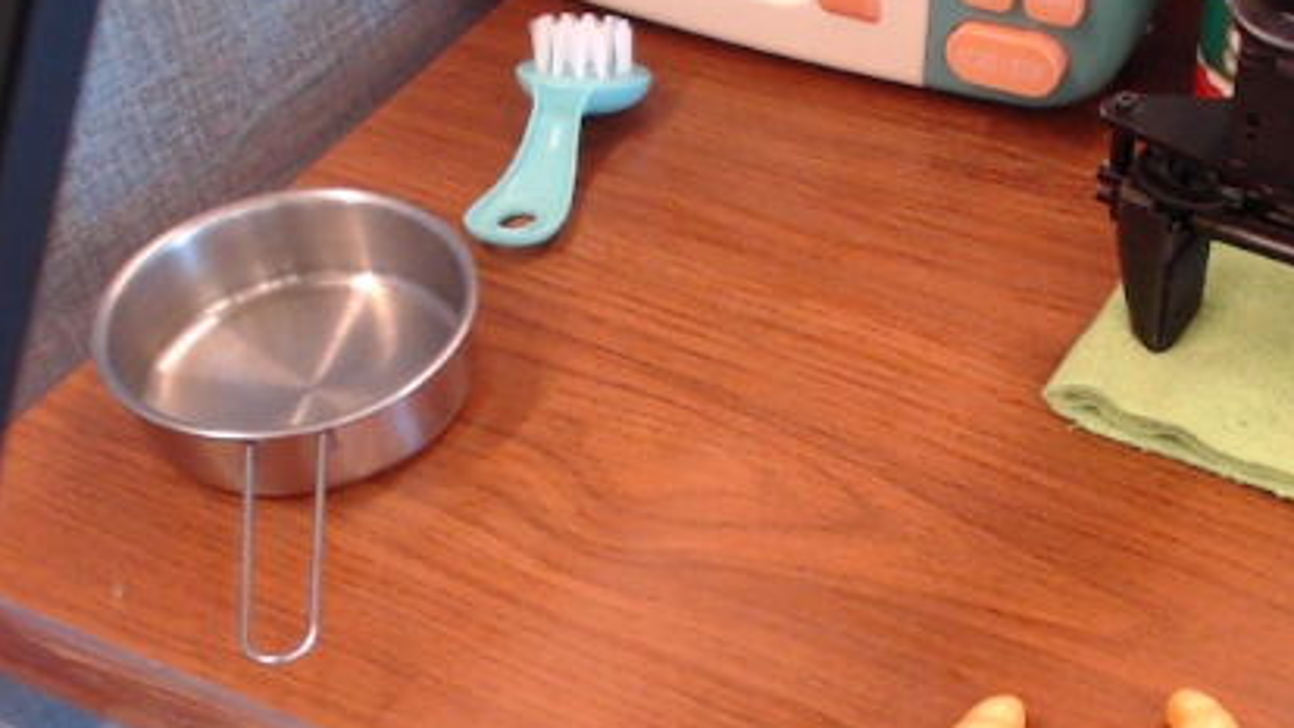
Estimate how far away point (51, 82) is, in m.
0.156
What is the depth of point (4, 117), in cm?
15.4
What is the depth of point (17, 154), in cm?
15.6
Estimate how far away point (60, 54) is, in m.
0.156
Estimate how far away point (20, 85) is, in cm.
15.4
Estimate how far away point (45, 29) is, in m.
0.154
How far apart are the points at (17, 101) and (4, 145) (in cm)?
0.4
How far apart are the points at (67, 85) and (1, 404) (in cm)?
2.8
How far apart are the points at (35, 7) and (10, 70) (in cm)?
0.5
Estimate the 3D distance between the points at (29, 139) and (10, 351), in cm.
1.8
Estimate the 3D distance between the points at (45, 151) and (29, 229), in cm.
0.7
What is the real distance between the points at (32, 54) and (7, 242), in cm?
1.6
